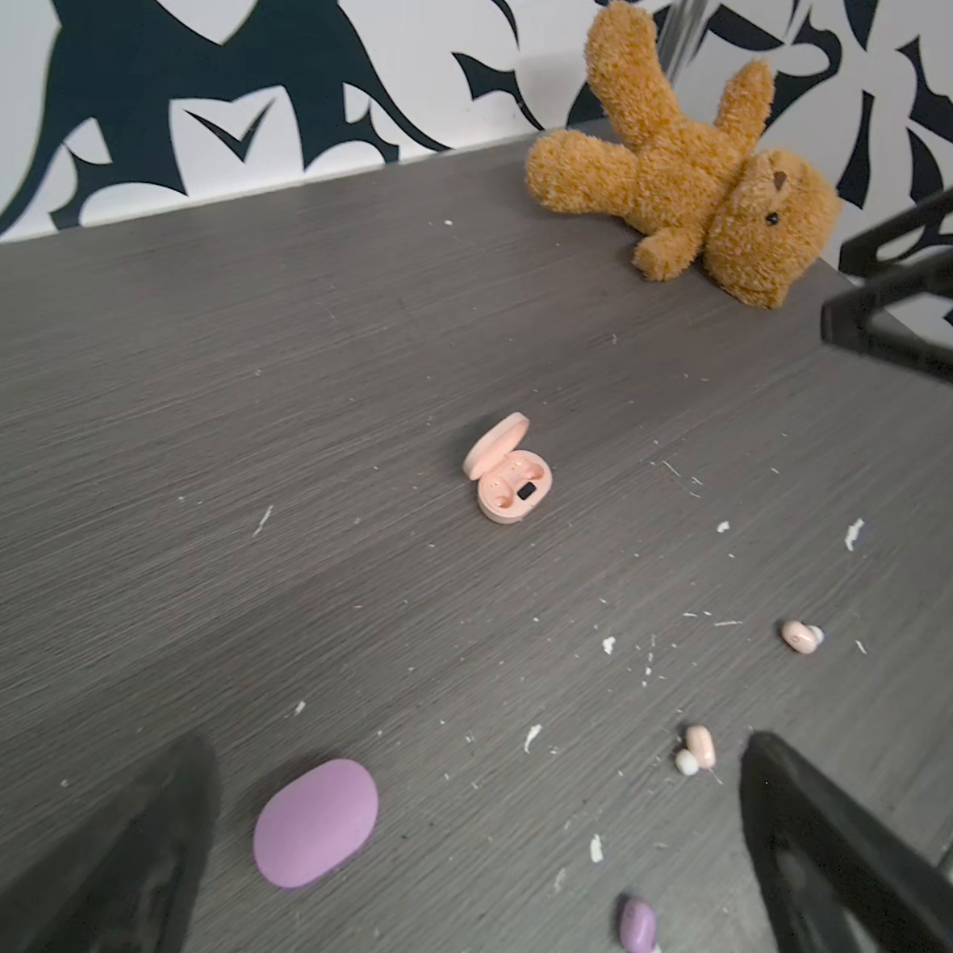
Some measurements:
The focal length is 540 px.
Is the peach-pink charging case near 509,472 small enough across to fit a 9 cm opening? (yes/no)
Yes.
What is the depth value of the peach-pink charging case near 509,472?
39 cm.
